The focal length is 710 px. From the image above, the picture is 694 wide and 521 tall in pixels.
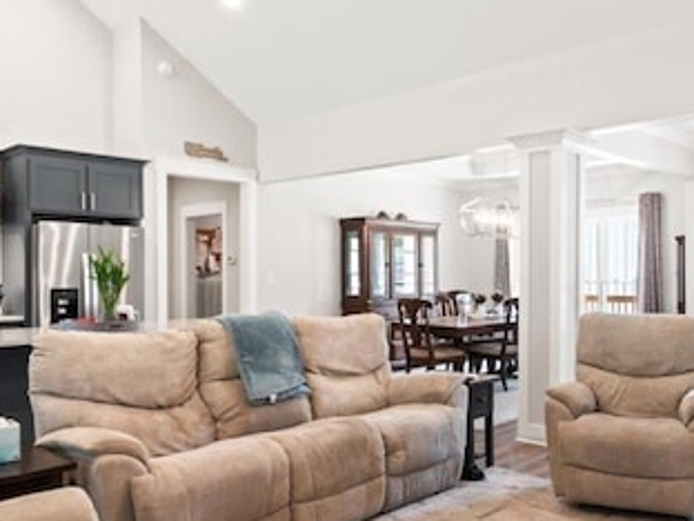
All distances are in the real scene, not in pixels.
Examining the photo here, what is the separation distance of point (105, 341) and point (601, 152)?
3.78 metres

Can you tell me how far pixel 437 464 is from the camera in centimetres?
371

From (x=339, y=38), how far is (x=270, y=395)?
3.27m

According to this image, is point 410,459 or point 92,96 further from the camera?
point 92,96

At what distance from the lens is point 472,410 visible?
13.7ft

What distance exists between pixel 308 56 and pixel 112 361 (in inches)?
145

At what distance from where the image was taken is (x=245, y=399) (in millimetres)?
3562

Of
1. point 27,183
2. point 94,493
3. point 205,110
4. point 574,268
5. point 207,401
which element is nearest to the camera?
point 94,493

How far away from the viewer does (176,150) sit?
711cm

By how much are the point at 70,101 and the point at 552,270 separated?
15.5ft

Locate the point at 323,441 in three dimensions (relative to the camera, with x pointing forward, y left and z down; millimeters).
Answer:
(3273, 91, 827)

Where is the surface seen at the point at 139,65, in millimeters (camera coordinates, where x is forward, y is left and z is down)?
(6898, 1846, -1774)

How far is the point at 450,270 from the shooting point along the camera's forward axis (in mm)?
10483

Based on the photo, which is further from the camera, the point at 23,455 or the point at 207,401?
the point at 207,401

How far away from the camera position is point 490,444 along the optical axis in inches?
167

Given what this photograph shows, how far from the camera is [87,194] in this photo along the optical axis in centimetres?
638

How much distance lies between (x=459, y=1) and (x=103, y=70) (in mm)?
3866

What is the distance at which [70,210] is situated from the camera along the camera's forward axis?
6272 millimetres

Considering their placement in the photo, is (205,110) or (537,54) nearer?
(537,54)

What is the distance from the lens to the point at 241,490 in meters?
2.92

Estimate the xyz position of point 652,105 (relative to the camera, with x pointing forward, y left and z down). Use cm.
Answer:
(427, -194, -98)

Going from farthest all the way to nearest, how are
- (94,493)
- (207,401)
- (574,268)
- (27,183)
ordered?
(27,183)
(574,268)
(207,401)
(94,493)

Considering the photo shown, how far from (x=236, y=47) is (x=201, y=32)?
0.35 metres
